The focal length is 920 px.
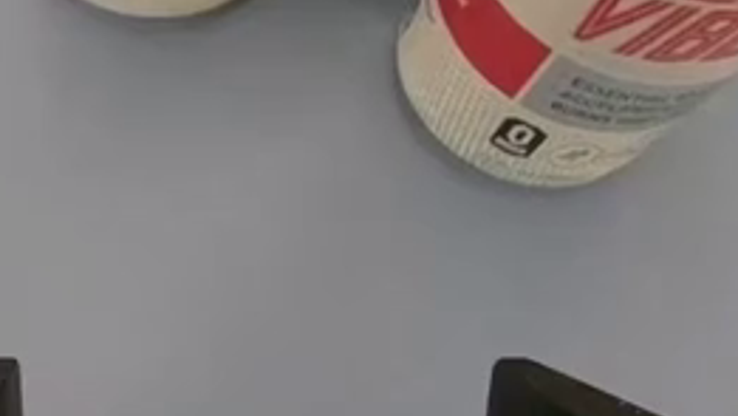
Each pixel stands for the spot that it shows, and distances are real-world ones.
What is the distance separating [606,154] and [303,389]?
0.07 metres

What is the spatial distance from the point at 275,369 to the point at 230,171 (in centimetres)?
4.3

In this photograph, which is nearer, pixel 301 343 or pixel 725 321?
pixel 301 343

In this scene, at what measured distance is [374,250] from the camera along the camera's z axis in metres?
0.19

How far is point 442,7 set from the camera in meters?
0.17

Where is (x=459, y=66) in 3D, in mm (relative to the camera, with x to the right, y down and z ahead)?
(15, -26, 177)

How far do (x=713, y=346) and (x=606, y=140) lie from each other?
0.171 feet

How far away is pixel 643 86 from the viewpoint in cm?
16.4

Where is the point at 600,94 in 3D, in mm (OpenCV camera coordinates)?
(38, -19, 168)

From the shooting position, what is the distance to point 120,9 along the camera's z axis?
189 mm

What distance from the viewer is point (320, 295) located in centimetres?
18.5

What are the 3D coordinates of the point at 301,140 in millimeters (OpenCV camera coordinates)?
(-15, -14, 197)

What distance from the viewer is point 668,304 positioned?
0.670 feet

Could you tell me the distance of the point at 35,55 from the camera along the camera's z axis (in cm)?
18.9

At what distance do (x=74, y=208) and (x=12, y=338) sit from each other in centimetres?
2.9

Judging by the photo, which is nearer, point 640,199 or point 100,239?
point 100,239

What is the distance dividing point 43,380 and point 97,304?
1.8 centimetres

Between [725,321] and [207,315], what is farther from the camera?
[725,321]

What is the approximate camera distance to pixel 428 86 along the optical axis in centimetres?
19.0

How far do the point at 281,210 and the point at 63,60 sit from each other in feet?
0.19

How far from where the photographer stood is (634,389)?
195mm
